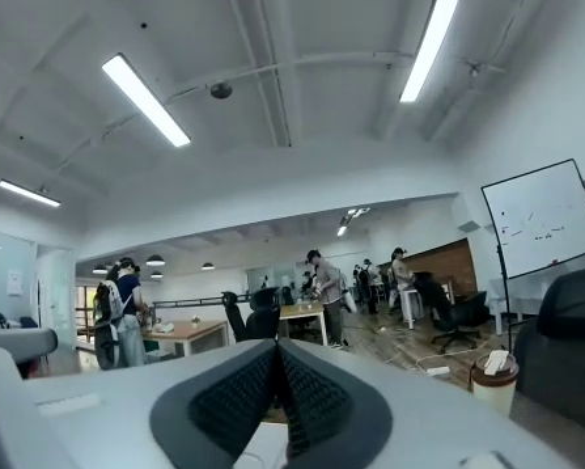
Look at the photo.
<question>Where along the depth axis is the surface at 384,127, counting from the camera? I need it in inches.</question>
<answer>107.2 in</answer>
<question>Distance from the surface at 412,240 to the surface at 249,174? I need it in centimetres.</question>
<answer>413.5 cm</answer>
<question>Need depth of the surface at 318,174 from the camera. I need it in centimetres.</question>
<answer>294.7 cm</answer>
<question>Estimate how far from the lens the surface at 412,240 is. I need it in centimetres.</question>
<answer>455.8 cm</answer>
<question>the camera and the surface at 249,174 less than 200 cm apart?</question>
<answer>no</answer>
